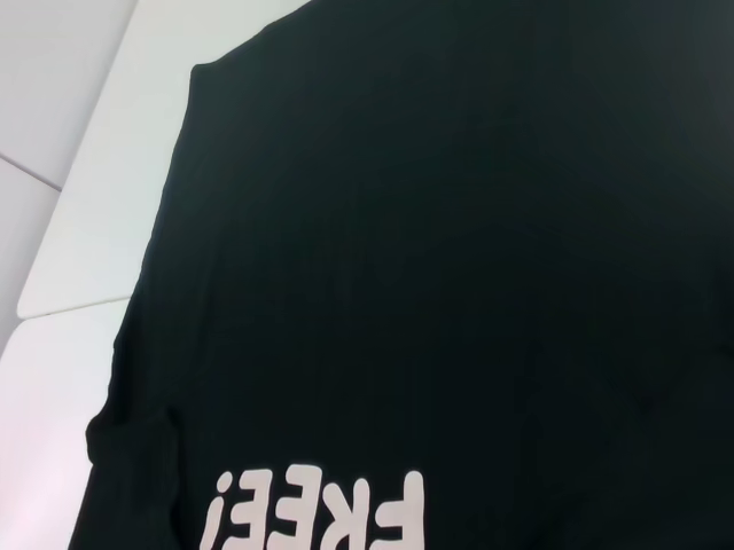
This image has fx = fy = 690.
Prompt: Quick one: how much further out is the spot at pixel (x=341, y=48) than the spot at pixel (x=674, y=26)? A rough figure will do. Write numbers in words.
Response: Twenty-one centimetres

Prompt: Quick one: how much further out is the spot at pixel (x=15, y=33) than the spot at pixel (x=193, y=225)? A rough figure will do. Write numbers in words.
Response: Twenty-two centimetres

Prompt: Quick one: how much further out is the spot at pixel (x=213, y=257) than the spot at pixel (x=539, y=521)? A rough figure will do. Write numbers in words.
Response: Twenty-seven centimetres

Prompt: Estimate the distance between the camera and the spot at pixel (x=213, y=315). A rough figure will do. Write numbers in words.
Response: Fifty-five centimetres

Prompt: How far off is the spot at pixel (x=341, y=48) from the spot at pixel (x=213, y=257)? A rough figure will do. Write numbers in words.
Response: Twenty-one centimetres

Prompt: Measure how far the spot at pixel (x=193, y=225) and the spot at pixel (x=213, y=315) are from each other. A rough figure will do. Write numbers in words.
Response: Twelve centimetres

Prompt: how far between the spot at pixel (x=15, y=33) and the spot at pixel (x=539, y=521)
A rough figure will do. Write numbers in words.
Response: Eighty-four centimetres

